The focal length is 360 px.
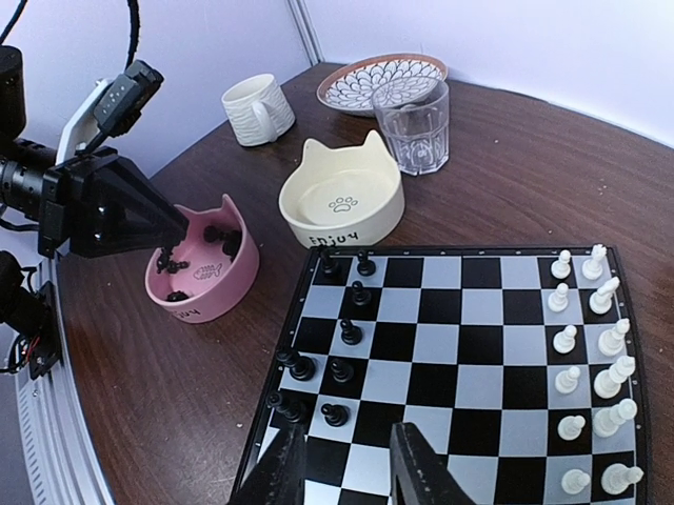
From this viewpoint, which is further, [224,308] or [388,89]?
[388,89]

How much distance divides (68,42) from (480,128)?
2.240ft

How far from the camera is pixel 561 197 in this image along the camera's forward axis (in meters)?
0.32

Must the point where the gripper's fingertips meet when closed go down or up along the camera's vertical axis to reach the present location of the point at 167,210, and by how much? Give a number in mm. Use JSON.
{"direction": "up", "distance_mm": 84}

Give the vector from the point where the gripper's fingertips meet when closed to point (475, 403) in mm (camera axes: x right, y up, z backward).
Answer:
(85, -46, -116)

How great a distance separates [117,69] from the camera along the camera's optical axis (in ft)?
1.67

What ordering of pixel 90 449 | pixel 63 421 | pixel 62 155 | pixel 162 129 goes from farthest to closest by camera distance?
pixel 162 129
pixel 63 421
pixel 90 449
pixel 62 155

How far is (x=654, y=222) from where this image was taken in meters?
0.26

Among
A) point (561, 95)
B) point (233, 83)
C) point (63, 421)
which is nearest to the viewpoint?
point (63, 421)

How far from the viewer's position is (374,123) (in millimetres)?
494

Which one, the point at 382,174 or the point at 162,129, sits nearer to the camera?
the point at 382,174

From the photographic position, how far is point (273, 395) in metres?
0.21

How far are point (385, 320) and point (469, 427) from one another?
0.10 m

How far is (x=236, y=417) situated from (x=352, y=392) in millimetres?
104

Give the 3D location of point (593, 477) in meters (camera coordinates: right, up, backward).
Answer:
(0.154, -0.140, -0.150)

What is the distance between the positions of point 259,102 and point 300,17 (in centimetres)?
39.5

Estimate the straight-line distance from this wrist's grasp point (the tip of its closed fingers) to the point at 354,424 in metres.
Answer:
0.14

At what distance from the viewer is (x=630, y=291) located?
9.12 inches

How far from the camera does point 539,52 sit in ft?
1.34

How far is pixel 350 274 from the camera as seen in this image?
1.007 feet

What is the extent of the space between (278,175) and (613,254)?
1.320ft

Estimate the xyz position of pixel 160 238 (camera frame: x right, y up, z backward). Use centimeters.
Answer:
(-13.3, 0.8, -24.0)

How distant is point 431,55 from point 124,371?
66.7 centimetres

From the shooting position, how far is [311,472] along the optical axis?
20.6cm

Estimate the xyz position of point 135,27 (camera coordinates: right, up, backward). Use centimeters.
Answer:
(-14.6, 15.6, -18.9)

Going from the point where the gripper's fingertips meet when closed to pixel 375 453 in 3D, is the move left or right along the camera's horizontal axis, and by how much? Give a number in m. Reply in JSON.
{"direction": "right", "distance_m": 0.020}

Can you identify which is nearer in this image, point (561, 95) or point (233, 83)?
point (561, 95)
